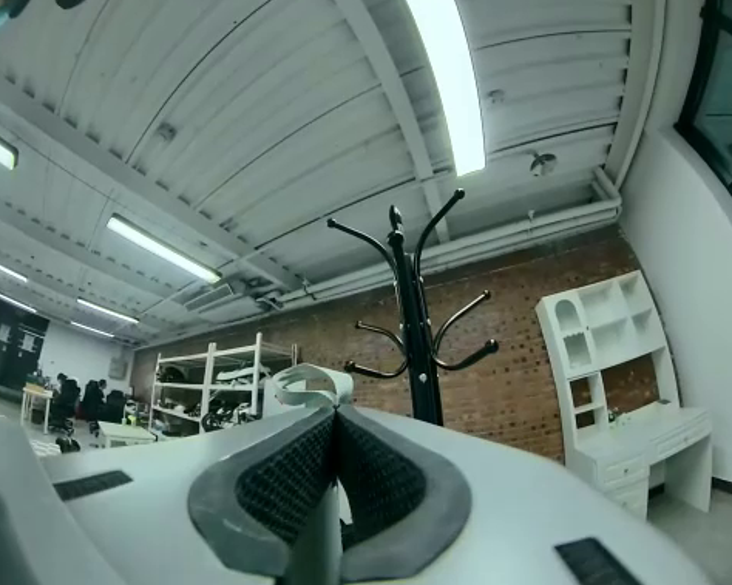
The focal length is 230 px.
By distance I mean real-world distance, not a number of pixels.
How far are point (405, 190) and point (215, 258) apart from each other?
2.265 metres

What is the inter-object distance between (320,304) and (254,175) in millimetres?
1803

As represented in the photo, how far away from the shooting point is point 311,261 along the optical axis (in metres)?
2.763

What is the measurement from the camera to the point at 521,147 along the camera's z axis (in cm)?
152.4

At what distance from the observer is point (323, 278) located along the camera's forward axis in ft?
10.317

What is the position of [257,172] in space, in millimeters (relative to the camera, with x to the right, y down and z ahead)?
(-826, -945, 1570)

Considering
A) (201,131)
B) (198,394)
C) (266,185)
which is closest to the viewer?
(201,131)

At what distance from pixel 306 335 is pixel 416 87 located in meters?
2.731

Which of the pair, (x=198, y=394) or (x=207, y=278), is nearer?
(x=207, y=278)

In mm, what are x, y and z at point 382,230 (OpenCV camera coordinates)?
(173, -633, 2363)

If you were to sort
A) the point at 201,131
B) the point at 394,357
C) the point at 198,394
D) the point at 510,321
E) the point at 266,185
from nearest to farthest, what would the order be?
1. the point at 201,131
2. the point at 266,185
3. the point at 510,321
4. the point at 394,357
5. the point at 198,394

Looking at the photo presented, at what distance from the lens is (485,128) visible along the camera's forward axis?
4.613ft

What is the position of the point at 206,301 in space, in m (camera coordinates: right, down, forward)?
(-2.292, 0.136, 2.899)

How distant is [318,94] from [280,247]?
5.385 feet

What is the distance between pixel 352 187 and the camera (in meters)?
1.835

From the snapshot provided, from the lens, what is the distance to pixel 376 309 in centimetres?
263.6

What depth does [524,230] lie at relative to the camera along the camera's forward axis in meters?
1.889

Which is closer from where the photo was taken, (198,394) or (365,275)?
(365,275)

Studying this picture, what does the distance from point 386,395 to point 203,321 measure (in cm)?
377.2

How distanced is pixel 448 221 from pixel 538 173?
3.438 feet

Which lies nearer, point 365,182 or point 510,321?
point 365,182

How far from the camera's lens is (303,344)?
2.860 m

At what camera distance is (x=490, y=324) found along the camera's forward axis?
207.2 cm
